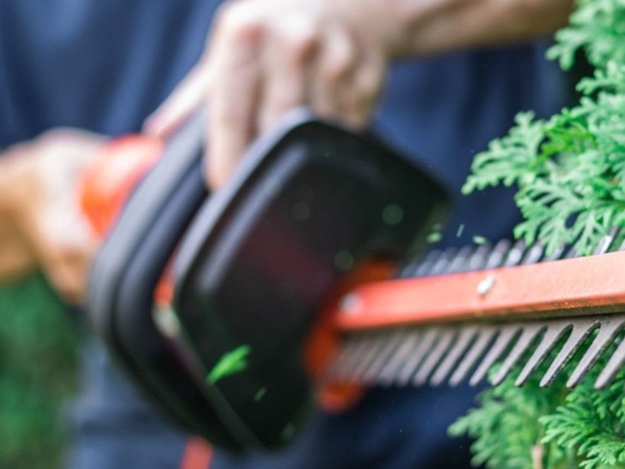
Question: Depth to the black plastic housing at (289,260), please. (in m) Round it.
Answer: 0.85 m.

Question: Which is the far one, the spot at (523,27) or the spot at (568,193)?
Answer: The spot at (523,27).

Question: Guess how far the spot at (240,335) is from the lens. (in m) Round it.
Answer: 0.83 m.

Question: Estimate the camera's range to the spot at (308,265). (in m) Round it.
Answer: 0.85 m.

